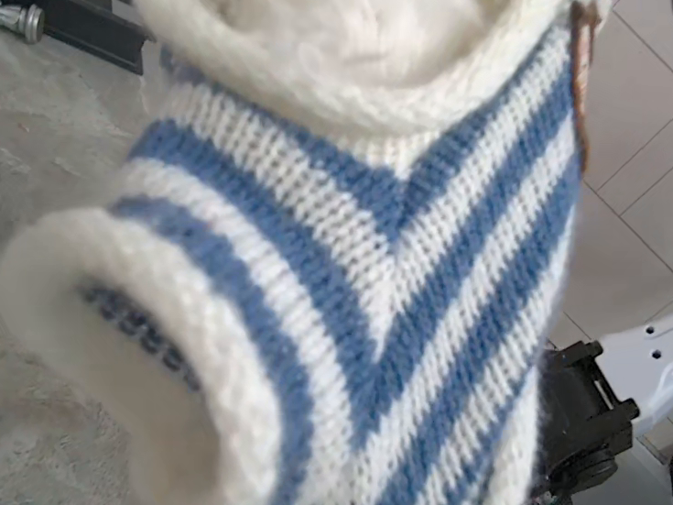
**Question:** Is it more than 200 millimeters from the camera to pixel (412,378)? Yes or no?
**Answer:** no

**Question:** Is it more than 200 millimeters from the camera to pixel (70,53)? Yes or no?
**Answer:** yes

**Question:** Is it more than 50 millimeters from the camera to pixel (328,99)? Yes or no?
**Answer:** yes

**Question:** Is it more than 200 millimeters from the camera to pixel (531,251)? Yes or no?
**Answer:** no

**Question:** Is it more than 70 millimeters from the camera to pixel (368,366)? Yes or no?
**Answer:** yes

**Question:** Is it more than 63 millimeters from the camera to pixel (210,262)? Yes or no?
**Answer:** yes

